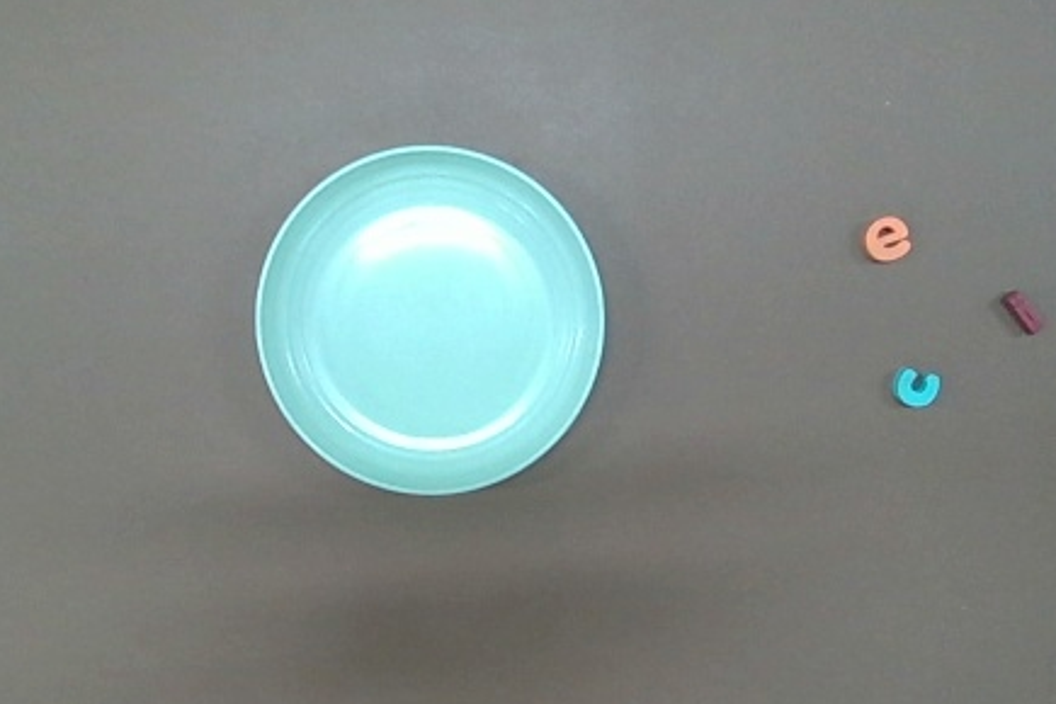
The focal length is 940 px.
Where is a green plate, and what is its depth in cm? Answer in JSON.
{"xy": [433, 287], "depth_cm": 54.8}
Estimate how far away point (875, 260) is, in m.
0.549
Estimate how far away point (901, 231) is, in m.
0.542
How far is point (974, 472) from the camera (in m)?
0.567
